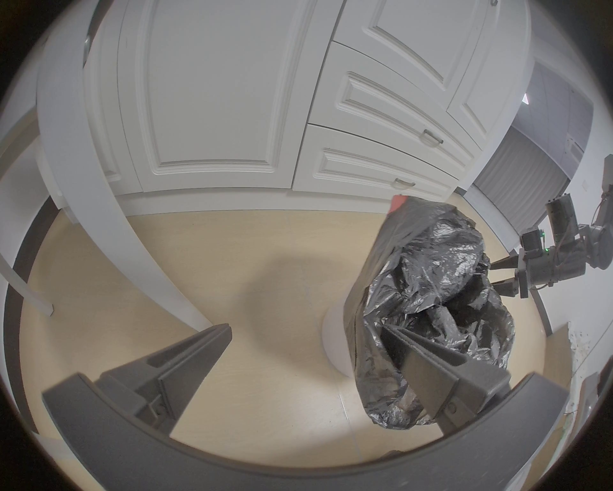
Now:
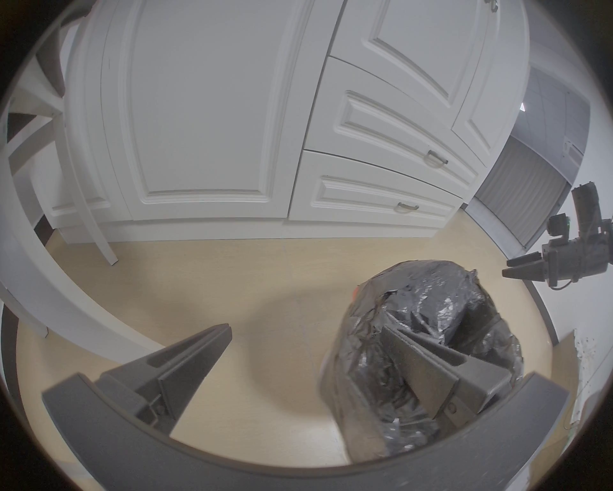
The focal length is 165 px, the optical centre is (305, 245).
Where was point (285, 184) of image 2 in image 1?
[290, 155]
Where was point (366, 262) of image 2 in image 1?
[365, 234]
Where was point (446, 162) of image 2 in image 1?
[442, 142]
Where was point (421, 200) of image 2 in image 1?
[417, 177]
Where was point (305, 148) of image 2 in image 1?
[309, 122]
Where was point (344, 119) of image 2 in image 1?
[345, 96]
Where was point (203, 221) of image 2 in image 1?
[211, 191]
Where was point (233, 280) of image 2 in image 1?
[240, 245]
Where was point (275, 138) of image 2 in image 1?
[282, 112]
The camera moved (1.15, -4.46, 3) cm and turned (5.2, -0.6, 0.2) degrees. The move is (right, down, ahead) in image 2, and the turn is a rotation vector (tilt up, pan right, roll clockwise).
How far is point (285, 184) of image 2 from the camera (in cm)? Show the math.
Match in image 1: (290, 155)
Lens distortion: too large to triangulate
Depth ≈ 35.2 cm
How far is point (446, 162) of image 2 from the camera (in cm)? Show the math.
Match in image 1: (442, 142)
Lens distortion: too large to triangulate
Depth ≈ 38.2 cm
